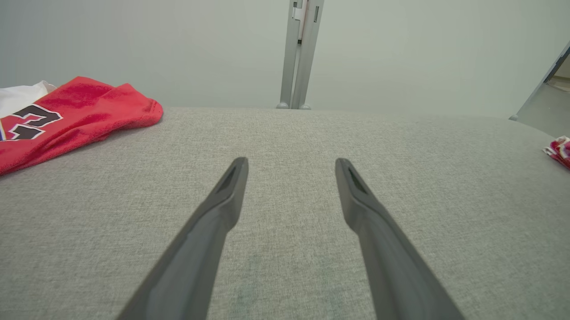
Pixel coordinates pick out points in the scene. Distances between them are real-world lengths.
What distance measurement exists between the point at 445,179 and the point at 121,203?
0.315 m

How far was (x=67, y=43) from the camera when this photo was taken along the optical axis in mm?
474

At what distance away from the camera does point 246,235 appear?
15.8 cm

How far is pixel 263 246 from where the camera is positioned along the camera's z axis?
0.153m

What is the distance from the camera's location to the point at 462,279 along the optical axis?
0.150 metres

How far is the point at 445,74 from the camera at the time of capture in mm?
692

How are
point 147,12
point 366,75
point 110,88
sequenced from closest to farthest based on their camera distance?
point 110,88, point 147,12, point 366,75

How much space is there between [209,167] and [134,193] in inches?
2.52

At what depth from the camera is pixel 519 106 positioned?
84.7 centimetres

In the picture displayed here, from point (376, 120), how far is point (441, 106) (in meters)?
0.601

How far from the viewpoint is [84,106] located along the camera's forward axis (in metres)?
0.297

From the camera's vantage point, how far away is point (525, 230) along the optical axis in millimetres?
192

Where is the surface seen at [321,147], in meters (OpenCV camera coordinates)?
(0.044, -0.006, 0.258)

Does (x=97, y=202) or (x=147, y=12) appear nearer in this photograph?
(x=97, y=202)

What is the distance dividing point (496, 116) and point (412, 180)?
979 mm

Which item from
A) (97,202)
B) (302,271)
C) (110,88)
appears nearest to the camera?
(302,271)

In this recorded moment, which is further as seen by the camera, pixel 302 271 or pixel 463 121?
pixel 463 121

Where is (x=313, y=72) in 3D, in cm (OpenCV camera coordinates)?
(8.3, -23.0, 61.5)

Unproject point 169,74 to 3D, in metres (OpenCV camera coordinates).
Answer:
(-0.297, -0.206, 0.558)

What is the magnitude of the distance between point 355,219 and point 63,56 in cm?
72.9

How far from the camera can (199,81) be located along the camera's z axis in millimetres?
582

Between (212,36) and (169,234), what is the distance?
51.4 centimetres

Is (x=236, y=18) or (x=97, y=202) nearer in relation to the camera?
(x=97, y=202)
